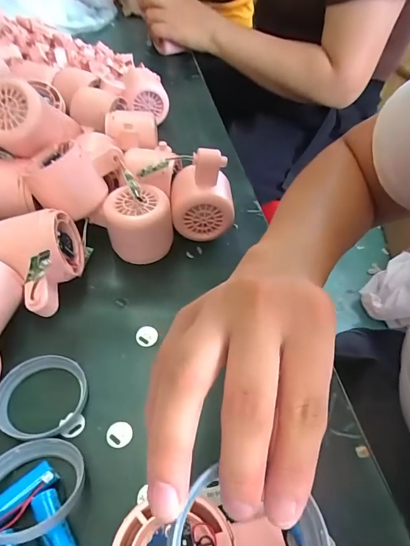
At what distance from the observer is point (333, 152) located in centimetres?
32.2

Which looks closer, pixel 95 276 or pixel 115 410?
pixel 115 410

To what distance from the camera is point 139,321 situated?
0.979 feet

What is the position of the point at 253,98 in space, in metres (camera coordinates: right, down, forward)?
(0.087, -0.305, 0.654)

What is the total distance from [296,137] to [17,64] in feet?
1.480

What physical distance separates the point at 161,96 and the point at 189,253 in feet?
0.803

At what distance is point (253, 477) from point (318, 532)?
0.039 m

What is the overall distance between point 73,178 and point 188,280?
0.130 metres

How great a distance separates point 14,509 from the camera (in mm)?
201

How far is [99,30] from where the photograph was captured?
75.0cm

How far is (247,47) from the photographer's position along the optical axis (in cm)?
58.7

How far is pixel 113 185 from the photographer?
37.7 cm

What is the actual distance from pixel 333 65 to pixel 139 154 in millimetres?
379

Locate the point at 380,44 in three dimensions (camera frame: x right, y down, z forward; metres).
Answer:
(0.265, -0.343, 0.559)

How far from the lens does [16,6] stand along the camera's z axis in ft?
2.306

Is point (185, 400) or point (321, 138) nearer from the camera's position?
point (185, 400)

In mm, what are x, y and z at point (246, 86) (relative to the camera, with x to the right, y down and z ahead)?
(73, -323, 649)

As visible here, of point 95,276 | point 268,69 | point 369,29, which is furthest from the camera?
point 268,69

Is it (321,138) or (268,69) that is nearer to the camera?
(268,69)

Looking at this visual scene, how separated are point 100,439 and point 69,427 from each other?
23mm

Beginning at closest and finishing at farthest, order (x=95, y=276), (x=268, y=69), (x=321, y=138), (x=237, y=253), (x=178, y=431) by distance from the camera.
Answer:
(x=178, y=431) < (x=95, y=276) < (x=237, y=253) < (x=268, y=69) < (x=321, y=138)

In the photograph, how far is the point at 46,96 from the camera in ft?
1.443

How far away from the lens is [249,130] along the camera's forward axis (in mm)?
689
